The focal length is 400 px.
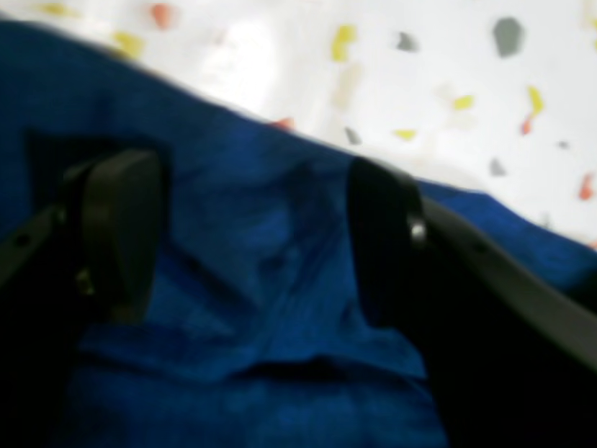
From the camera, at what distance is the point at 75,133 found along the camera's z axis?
4.04 inches

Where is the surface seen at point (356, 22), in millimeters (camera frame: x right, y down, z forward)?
(19, -69, 137)

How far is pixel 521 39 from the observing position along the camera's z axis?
15.8 cm

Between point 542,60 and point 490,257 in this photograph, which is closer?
point 490,257

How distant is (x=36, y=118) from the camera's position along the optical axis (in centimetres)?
9.9

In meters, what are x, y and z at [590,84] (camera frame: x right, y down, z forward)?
(0.116, -0.056, 0.173)

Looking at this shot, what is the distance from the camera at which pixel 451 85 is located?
0.154m

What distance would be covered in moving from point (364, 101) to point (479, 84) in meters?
0.047

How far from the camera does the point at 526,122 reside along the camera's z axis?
16.9 cm

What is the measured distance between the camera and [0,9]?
0.329ft

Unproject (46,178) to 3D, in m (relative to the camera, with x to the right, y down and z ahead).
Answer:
(-0.072, -0.013, 0.104)

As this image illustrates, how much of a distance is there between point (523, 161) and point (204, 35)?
0.446 ft

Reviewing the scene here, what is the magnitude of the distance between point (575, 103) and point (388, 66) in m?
0.085

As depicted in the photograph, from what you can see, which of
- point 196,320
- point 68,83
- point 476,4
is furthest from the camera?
point 476,4

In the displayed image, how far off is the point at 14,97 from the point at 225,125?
0.186ft

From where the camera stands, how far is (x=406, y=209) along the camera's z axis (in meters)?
0.087

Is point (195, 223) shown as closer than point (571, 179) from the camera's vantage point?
Yes

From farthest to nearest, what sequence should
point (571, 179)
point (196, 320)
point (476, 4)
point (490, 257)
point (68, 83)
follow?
point (571, 179) → point (476, 4) → point (196, 320) → point (68, 83) → point (490, 257)

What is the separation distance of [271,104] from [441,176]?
0.074 meters

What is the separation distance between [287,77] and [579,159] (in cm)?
13.2

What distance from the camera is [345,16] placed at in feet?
0.443

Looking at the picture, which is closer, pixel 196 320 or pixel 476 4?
pixel 196 320

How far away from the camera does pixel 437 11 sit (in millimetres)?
145
